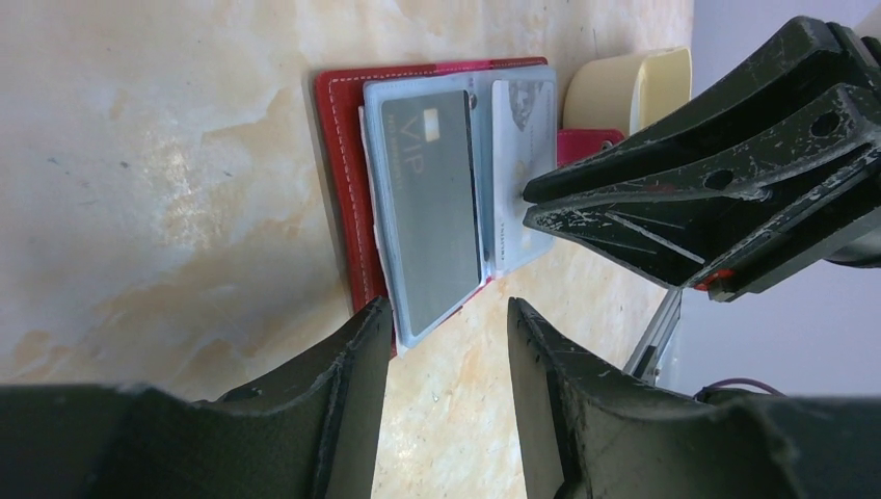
What is the separation between the fingertips and the card holder at (338, 177)? Give it in inches. Roughly is fine.
Roughly 2 inches.

